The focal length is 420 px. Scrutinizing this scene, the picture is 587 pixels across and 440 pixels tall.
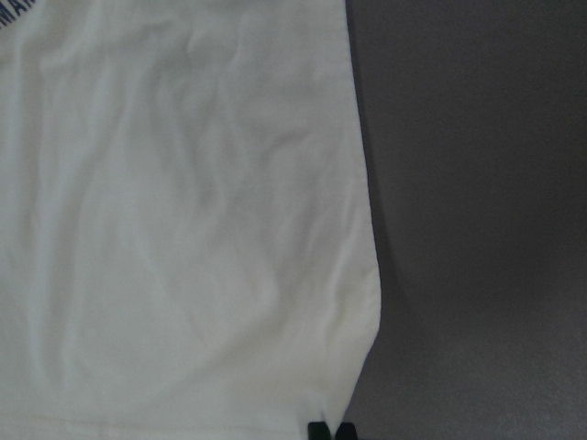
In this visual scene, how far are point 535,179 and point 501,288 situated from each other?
4.6cm

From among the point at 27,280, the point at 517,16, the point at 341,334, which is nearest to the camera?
the point at 517,16

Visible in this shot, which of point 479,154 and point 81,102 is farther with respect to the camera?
point 81,102

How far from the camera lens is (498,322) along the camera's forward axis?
0.583 ft

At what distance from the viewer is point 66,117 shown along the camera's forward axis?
7.94 inches

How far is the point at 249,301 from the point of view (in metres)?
0.20

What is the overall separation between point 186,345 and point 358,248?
0.329ft

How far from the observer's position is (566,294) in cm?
16.9

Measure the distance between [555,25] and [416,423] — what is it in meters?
0.17

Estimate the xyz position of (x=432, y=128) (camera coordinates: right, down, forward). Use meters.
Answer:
(0.054, -0.036, 0.168)

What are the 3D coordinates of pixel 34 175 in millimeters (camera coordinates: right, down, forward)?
(-130, -22, 212)

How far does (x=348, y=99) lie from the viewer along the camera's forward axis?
17.1 cm

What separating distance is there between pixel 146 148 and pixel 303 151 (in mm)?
74

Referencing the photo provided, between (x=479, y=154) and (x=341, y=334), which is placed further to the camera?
(x=341, y=334)

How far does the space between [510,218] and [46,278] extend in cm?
22.6

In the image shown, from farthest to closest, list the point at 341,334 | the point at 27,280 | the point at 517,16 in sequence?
1. the point at 27,280
2. the point at 341,334
3. the point at 517,16

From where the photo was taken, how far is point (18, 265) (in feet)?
0.74

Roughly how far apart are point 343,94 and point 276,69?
0.03m

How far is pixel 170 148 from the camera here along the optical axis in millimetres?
193

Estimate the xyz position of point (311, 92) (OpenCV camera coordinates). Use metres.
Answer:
(0.007, -0.052, 0.174)

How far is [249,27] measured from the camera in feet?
0.57

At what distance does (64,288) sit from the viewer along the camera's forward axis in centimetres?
22.2

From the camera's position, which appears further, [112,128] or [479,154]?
[112,128]
